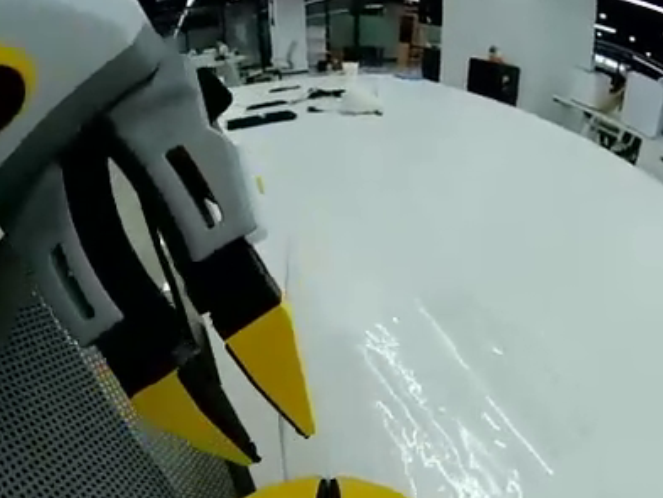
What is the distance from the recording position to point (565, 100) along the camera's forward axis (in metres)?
1.900

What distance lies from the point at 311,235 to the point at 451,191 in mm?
225

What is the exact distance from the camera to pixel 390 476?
0.174m

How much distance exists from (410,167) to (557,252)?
26.4 centimetres

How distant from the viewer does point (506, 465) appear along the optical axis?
173 millimetres

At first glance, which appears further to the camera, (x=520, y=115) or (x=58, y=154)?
(x=520, y=115)

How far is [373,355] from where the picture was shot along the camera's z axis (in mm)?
250

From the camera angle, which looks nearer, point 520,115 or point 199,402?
point 199,402

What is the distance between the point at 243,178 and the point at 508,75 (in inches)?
102.38

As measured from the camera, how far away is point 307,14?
185.27 inches

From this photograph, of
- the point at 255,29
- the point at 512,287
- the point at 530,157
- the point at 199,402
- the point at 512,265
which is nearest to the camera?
the point at 199,402

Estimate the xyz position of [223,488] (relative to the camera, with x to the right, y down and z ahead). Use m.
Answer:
(-0.063, 0.137, 0.166)

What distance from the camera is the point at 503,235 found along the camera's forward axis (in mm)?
390

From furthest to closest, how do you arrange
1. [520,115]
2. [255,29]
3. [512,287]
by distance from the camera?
[255,29] → [520,115] → [512,287]

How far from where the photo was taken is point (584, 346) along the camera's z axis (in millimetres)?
248

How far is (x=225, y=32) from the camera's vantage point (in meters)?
4.562

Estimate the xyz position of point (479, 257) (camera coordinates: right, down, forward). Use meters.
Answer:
(0.156, 0.005, 0.353)

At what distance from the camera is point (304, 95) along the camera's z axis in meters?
1.081

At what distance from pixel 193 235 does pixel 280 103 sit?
985mm

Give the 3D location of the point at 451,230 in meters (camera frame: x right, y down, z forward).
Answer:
(0.137, -0.024, 0.394)

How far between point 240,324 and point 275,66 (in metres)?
5.464

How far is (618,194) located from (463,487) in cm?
69.2
